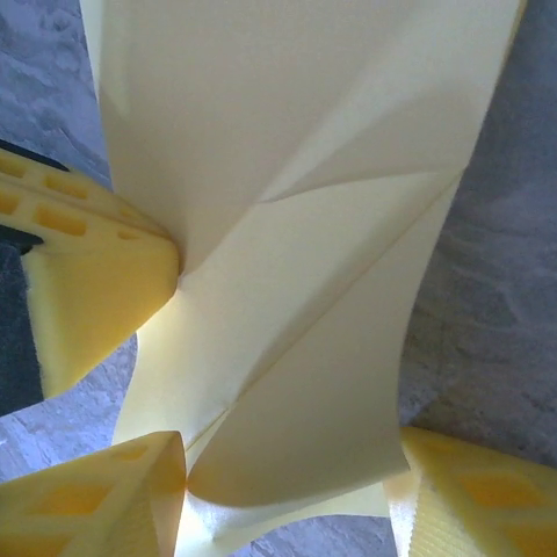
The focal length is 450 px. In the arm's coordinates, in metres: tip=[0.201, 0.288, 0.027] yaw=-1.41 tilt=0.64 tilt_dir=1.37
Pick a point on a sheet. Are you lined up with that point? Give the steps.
Sheet: pixel (302, 348)
Where the gripper would land, going straight down: (299, 438)
Offset right in the image ≈ -0.001 m
Offset up in the image ≈ 0.019 m
Image right, in the arm's axes = (cos(yaw), sin(yaw)) = (cos(-1.41), sin(-1.41)) = (0.160, -0.987)
Image up, in the arm's axes = (-sin(yaw), cos(yaw)) = (0.987, 0.160)
Move = offset right * image right + offset up * image up = -0.001 * (0.160, -0.987) + 0.019 * (0.987, 0.160) = (0.019, 0.004) m
Goal = tip + move = (0.201, 0.288) + (0.019, 0.004) = (0.220, 0.292) m
Length of the move = sqrt(0.019^2 + 0.004^2) = 0.019 m
Lined up (within 0.02 m)? 0.019 < 0.02, so yes
